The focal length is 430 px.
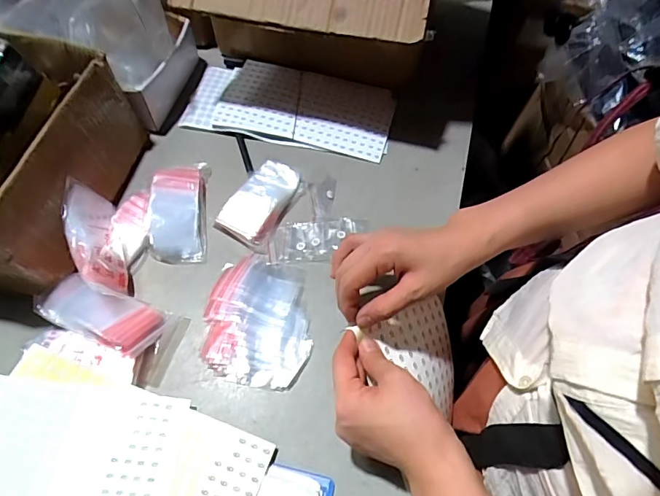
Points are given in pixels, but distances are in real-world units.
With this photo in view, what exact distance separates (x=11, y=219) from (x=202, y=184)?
0.20 m

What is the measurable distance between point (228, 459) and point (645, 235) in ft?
1.27

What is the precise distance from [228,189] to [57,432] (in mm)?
312

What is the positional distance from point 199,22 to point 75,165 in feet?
0.90

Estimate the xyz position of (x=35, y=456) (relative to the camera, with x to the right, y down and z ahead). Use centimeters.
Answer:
(-24.6, 17.4, 35.9)

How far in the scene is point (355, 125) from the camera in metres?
0.59

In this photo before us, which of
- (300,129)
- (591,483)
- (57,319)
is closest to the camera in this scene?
(591,483)

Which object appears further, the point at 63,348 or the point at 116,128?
the point at 116,128

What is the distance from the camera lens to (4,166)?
417 millimetres

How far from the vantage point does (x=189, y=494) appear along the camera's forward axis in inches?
14.60

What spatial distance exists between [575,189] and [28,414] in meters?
0.52

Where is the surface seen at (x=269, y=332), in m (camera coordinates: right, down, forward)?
(-0.062, 0.086, 0.442)

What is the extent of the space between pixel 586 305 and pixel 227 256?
360 mm

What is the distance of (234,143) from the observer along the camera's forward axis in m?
0.57

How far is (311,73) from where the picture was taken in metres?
0.62

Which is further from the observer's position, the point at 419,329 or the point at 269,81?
the point at 269,81

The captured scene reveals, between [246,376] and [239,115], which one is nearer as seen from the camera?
[246,376]

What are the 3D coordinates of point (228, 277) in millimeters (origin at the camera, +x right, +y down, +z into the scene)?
(-111, 32, 471)

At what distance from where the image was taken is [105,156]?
0.50m

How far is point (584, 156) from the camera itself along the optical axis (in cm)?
40.4

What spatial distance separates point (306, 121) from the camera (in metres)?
0.58

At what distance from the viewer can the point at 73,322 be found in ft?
1.37

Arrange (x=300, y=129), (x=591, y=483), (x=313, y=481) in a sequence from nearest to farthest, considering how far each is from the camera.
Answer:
(x=591, y=483)
(x=313, y=481)
(x=300, y=129)
